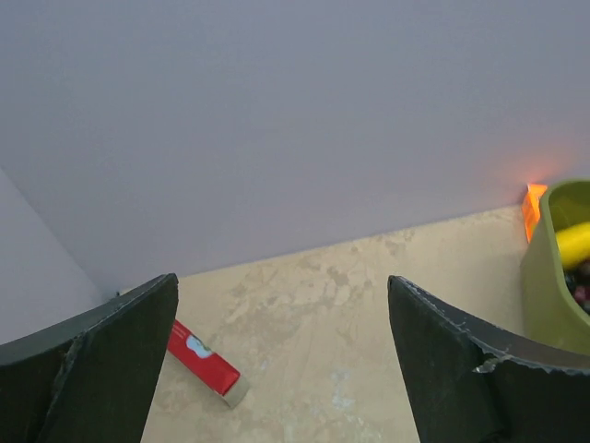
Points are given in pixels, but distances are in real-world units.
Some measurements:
The segment joining the point at column 423, row 151 and the point at column 425, row 173 has a length of 4.8 centimeters.
Seen from the camera, the point at column 423, row 151 lies at a depth of 59.0 centimeters.
Between the point at column 402, row 318 and the point at column 135, row 67, the one more in the foreground is the point at column 402, row 318.
The distance from the point at column 105, row 95 to the point at column 135, row 67 is 5.4 centimeters.
